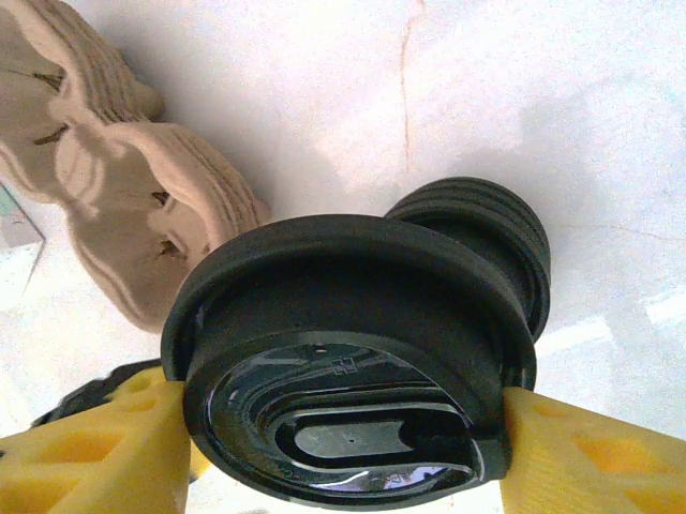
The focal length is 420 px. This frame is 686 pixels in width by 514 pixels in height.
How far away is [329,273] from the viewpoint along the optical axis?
3.13 inches

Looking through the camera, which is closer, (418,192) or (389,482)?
(389,482)

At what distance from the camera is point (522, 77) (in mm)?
191

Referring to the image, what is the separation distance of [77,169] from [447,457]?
0.771 feet

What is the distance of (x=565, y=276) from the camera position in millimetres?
207

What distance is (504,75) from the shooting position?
194 millimetres

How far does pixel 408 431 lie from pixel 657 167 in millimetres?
170

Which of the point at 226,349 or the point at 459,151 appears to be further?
the point at 459,151

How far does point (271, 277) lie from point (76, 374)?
44.8cm

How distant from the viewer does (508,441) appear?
0.086 m

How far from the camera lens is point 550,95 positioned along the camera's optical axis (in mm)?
188

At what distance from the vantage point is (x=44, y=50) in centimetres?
21.7

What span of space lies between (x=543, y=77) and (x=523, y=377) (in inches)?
5.98

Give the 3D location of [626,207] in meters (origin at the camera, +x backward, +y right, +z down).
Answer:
(-0.188, 0.129, -0.023)

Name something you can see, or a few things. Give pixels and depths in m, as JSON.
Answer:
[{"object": "loose black sip lid", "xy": [353, 354], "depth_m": 0.079}]

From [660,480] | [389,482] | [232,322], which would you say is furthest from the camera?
[389,482]

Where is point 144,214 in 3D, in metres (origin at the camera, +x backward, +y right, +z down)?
(-0.268, -0.126, -0.027)

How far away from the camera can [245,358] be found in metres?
0.077
